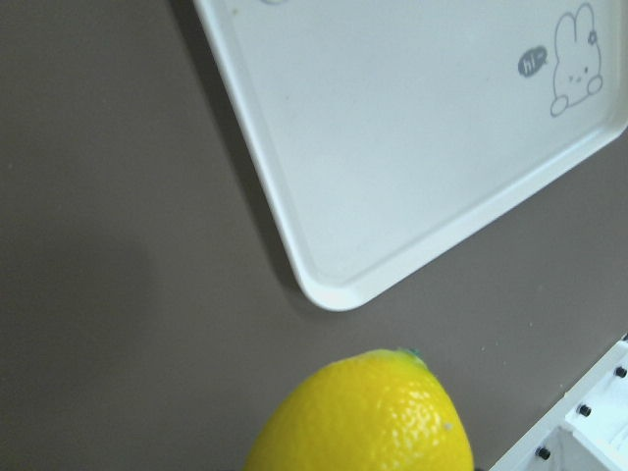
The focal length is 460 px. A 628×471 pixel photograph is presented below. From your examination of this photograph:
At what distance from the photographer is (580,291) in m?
0.41

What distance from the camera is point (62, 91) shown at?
6.82 inches

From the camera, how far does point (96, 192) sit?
0.19m

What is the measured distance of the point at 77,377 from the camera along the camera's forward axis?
0.679 ft

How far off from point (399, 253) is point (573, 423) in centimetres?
33.1

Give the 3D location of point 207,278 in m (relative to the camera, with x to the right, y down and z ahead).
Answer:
(-0.053, 0.020, 0.225)

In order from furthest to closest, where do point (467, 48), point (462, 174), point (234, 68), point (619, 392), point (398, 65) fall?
point (619, 392)
point (462, 174)
point (467, 48)
point (398, 65)
point (234, 68)

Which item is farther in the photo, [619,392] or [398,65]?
[619,392]

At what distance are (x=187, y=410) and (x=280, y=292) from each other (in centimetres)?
7.8

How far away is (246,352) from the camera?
0.25 meters

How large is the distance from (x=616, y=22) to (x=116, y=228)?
1.197ft

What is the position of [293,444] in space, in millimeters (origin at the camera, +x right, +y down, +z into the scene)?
(-5, 51, 113)

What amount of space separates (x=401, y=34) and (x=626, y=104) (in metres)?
0.23

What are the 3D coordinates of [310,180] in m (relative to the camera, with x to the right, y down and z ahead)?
(-0.002, -0.030, 0.238)

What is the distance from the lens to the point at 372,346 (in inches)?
11.65

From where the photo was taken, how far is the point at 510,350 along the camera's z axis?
38.0cm

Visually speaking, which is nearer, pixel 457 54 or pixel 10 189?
pixel 10 189

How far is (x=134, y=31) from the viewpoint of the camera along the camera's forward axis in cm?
18.0

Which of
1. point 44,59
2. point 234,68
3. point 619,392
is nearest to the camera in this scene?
point 44,59

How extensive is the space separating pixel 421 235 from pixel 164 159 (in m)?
0.16

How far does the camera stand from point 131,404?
8.83 inches

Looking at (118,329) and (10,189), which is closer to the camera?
(10,189)

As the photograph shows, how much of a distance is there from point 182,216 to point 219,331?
0.214 ft
